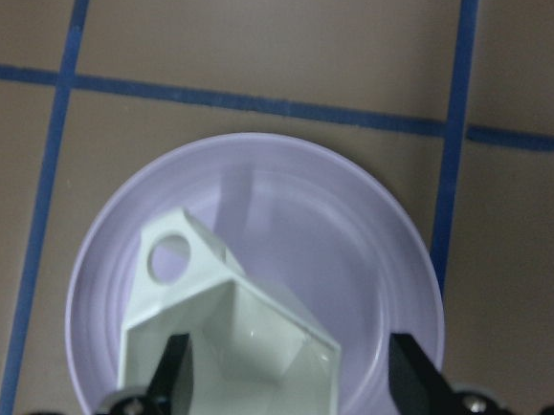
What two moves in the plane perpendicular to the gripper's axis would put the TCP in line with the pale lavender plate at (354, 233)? Right: 0.041 m and up: 0.022 m.
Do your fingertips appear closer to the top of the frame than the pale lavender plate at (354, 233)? No.
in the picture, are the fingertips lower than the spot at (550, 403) No.
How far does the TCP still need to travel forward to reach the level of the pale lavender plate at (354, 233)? 0.091 m.
